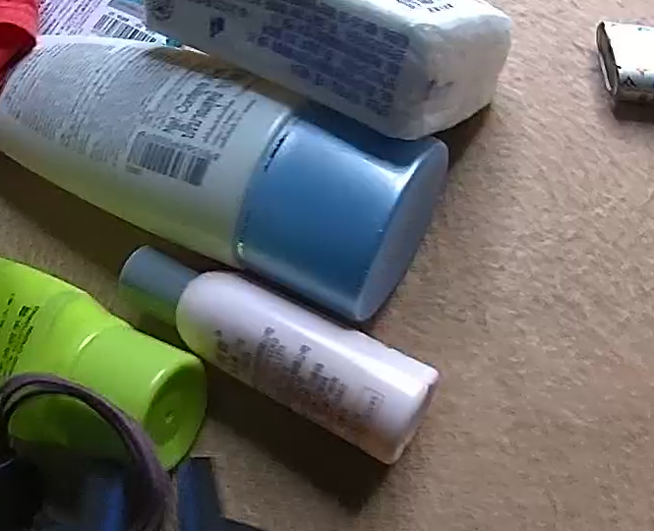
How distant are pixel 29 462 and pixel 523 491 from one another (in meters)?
0.108

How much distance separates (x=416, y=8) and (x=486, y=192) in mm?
48

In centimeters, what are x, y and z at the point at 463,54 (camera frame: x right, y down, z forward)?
(2.9, -4.1, 11.5)

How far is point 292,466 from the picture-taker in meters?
0.124

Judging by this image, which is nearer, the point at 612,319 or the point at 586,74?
the point at 612,319

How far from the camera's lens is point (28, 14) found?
5.96 inches

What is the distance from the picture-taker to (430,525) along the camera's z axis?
115 millimetres

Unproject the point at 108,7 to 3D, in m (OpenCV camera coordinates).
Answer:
(-0.067, -0.087, 0.179)

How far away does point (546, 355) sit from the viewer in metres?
0.125

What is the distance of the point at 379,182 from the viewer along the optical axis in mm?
114

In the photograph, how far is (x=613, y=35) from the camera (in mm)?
139

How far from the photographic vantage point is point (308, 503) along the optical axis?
4.76 inches

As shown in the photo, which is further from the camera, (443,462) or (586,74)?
(586,74)

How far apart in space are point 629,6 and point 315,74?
4.32 inches

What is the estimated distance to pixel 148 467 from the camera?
10.9 centimetres

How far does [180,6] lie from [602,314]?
0.115 metres

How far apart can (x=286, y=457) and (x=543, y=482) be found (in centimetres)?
5.5

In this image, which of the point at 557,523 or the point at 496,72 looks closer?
the point at 557,523

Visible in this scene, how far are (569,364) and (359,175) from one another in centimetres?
6.0

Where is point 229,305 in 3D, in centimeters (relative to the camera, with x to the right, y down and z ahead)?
(-1.9, 0.8, 12.0)

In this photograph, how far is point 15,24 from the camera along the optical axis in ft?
0.480
